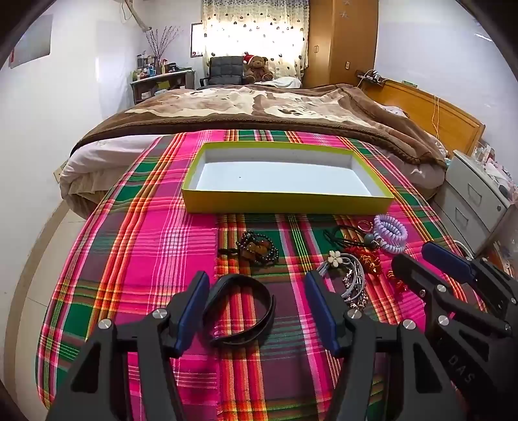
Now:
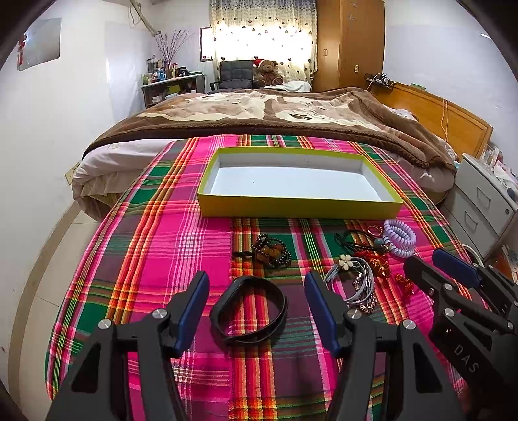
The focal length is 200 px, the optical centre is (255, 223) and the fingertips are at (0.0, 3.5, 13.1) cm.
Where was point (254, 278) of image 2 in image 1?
[240, 277]
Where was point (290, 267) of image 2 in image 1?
[277, 264]
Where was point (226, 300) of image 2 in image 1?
[210, 299]
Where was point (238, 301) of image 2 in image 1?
[224, 301]
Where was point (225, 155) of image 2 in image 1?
[212, 150]
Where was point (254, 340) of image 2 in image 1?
[241, 341]
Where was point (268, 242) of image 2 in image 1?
[254, 238]
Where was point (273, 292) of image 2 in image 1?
[259, 291]
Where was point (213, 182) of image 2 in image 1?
[199, 177]
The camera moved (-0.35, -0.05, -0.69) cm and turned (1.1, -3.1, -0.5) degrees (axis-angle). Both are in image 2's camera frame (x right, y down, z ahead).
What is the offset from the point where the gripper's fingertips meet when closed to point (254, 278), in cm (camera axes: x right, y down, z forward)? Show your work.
Same point in image 1: (240, 277)
Lens distortion: small
Without the rotation = (240, 277) rotated by (-1.1, 3.1, 0.5) degrees = (250, 281)
Shift in x = 250 - 254 = -4 px, too small to triangulate
Depth ≈ 17.1 cm
Right of the camera ≈ -0.1 cm
Down from the camera ≈ 4.9 cm
From the fingertips = (right, down, depth) - fingertips = (-0.1, 4.9, 17.1) - (0.0, 3.5, 13.1) = (-0.1, 1.4, 4.0) cm
Would closing now pinch that exact spot? no
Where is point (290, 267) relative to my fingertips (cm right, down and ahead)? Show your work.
Same point in image 1: (277, 264)
Lens distortion: small
Without the rotation = (277, 264) rotated by (-1.1, 3.1, 0.5) degrees = (288, 269)
Shift in x = 288 - 290 = -2 px, too small to triangulate
Depth ≈ 19.4 cm
Right of the camera ≈ 3.5 cm
Down from the camera ≈ 4.5 cm
From the fingertips = (right, down, depth) - fingertips = (3.5, 4.5, 19.4) - (0.0, 3.5, 13.1) = (3.5, 1.0, 6.3) cm
Would closing now pinch that exact spot? no
